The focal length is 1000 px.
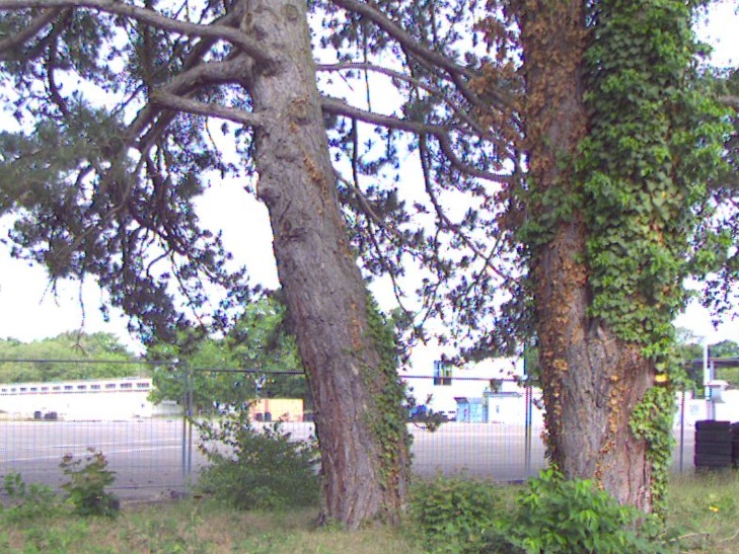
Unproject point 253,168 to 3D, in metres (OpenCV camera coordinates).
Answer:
(-1.12, -0.98, 9.59)

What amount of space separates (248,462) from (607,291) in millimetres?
7028

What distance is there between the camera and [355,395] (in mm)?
8857

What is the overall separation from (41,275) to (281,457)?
13.2ft

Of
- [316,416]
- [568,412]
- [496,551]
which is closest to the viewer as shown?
[496,551]

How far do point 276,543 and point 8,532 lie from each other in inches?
102

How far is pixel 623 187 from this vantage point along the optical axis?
25.6 ft

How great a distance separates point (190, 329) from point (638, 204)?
11362 mm

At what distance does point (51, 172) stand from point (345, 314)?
295 cm

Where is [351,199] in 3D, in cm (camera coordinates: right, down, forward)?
(-27, -100, 1370)

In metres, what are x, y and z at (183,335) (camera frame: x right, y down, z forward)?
(-3.30, 0.99, 17.47)

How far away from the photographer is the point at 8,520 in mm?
8675

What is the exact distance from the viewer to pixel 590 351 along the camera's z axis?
7.77 meters

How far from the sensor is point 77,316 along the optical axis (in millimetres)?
14732

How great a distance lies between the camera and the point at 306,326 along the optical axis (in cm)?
905

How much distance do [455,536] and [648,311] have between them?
2137 mm

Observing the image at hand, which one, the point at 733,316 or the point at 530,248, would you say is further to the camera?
the point at 733,316

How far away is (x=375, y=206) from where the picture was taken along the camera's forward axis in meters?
13.9

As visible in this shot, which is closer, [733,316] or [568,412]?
[568,412]

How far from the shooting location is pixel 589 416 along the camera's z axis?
25.4ft

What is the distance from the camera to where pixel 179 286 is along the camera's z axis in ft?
52.8

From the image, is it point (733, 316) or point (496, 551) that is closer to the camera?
point (496, 551)

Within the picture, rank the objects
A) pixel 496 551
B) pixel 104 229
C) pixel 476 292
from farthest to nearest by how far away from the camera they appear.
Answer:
pixel 104 229 → pixel 476 292 → pixel 496 551
